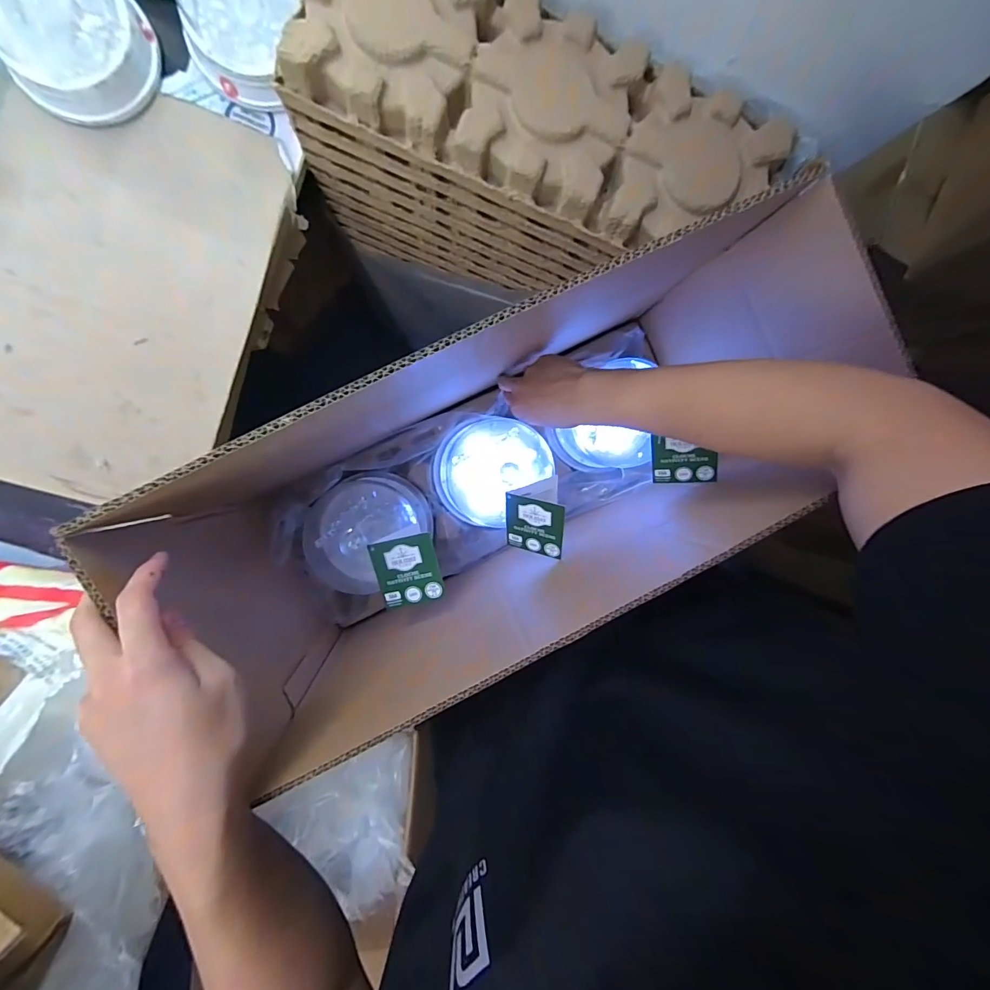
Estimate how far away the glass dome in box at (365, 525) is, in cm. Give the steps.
Edges: (302, 534), (431, 534)
True span ≈ 14.8 cm
Apparent span = 431 − 302 = 129 px
Focal length ≈ 430 px
Depth = focal length × true span / apparent span = 430 × 14.8 / 129 = 49.3 cm
